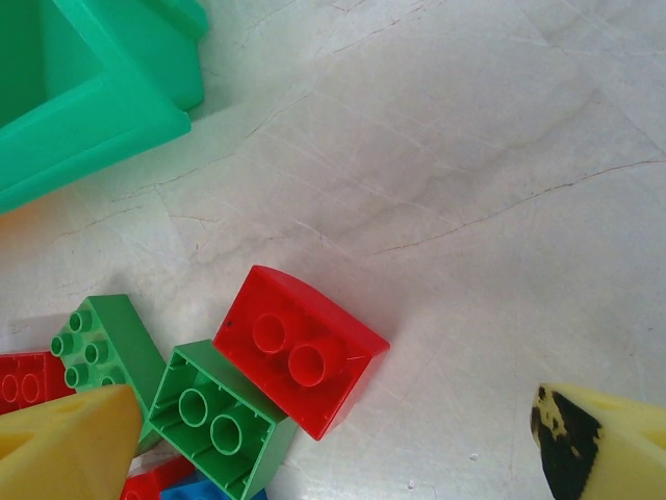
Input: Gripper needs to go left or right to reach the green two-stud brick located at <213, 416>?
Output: For the green two-stud brick located at <213, 416>, it's left.
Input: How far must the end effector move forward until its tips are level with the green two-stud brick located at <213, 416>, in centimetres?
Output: 3.2 cm ahead.
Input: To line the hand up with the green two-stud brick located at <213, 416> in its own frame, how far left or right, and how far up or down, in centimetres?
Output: To line the gripper up with the green two-stud brick located at <213, 416> in its own frame, it should move 4.1 cm left and 3.9 cm down.
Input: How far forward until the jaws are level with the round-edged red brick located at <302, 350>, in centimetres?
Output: 3.1 cm or so.
